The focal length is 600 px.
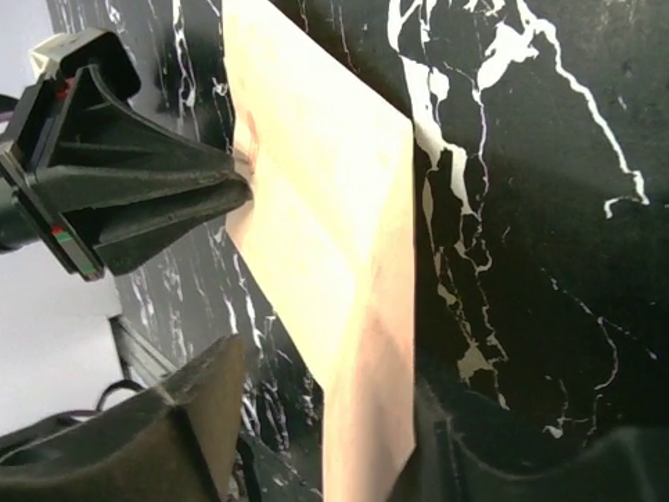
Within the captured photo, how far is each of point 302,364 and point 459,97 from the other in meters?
0.161

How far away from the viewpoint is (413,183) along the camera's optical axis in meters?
0.176

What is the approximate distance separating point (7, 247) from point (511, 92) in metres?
0.266

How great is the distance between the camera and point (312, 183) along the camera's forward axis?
0.737 feet

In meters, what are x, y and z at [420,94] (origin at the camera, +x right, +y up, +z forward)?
(0.024, 0.043, 0.168)

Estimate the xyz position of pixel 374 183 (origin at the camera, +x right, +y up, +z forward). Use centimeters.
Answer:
(1.3, 2.1, 19.0)

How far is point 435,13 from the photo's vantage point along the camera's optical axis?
15.6cm

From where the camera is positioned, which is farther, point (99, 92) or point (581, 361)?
point (99, 92)

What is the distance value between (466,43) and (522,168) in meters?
0.035

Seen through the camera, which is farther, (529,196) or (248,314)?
(248,314)

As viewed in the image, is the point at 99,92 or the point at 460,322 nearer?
the point at 460,322

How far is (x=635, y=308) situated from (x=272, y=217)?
0.168 metres

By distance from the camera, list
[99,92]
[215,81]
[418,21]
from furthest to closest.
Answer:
[99,92]
[215,81]
[418,21]

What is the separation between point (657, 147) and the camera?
4.47 inches

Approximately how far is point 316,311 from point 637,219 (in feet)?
0.483

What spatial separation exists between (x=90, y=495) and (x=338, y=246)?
162mm

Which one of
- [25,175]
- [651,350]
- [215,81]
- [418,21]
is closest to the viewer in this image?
[651,350]

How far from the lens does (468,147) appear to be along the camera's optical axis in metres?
0.157

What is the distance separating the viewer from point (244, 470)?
39.5cm

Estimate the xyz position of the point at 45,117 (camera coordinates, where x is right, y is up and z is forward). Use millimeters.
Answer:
(-139, 64, 293)

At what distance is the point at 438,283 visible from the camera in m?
0.179

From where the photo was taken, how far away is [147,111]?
401 mm

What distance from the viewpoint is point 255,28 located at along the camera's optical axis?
23.7cm
